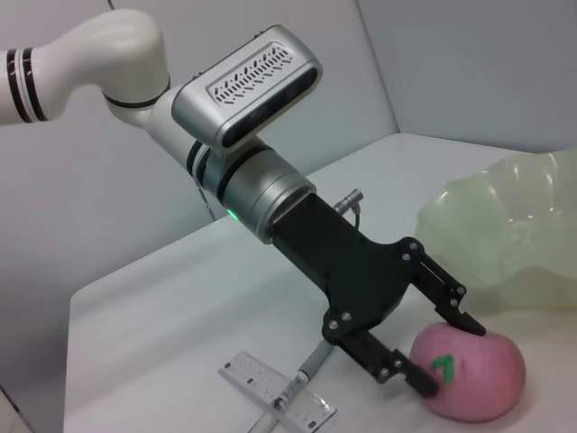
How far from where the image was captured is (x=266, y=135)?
0.915 m

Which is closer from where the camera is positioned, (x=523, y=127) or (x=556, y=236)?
(x=556, y=236)

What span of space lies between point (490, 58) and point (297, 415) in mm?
491

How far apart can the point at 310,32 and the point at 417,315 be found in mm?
574

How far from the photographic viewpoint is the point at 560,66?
0.581 metres

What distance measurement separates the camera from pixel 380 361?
0.318m

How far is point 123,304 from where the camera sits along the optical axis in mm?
720

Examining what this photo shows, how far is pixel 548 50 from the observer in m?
0.585

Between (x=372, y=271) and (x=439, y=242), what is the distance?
0.528 feet

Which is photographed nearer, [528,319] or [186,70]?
[528,319]

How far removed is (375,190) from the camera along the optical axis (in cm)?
75.4

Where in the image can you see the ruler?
(278,393)

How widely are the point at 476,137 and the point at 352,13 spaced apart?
0.300 meters

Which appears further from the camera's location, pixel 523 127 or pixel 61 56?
pixel 523 127

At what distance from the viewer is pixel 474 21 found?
2.183 feet

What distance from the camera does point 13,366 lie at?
0.859 m

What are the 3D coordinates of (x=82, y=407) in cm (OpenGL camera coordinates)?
(-20.4, -18.1, -52.9)

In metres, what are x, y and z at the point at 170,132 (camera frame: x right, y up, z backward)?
(-0.090, 0.063, -0.399)
